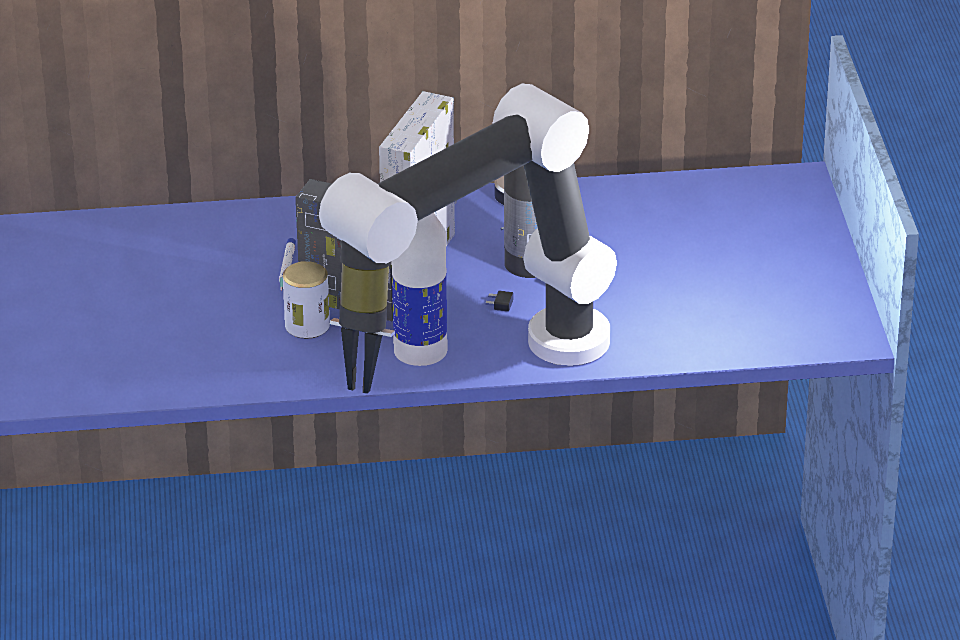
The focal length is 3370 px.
Q1. Please report the distance between the lens and the marker at (287, 258). I need it in feet.
A1. 18.8 feet

Q2. At what distance from the camera does the bottle at (421, 296) appear (feet)?
A2. 17.8 feet

Q3. Compare the spot at pixel (778, 402) with the charger at (501, 300): which one is closer to the camera?
A3. the charger at (501, 300)

Q4. Please report the distance between the lens and the can at (306, 299). I need it in feet.
A4. 18.1 feet

Q5. What's the distance between the marker at (287, 258) and the spot at pixel (778, 402) (feet)?
A5. 4.4 feet

